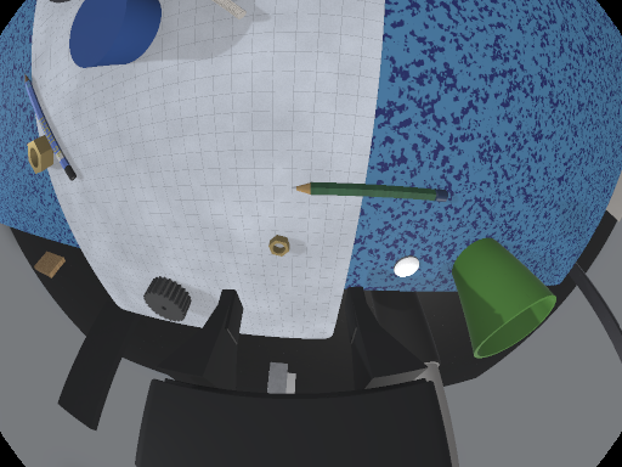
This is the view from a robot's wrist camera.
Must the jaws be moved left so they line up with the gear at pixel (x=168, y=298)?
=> yes
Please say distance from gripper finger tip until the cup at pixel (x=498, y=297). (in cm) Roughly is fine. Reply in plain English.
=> Measured at the fingertips, my distance to the cup at pixel (x=498, y=297) is 14 cm.
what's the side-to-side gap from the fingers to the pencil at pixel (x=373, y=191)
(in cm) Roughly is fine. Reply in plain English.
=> Seen from the wrist camera, the pencil at pixel (x=373, y=191) is offset from the fingertips by 5 cm to the right.
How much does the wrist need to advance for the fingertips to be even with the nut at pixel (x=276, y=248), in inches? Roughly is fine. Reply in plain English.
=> The gripper's remaining advance to be level with the nut at pixel (x=276, y=248) is 2 in.
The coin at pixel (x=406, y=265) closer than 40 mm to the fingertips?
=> no
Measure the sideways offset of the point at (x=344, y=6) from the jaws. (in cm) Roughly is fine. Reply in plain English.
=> The TCP must translate sideways to align with the point at (x=344, y=6), by 3 cm to the right.
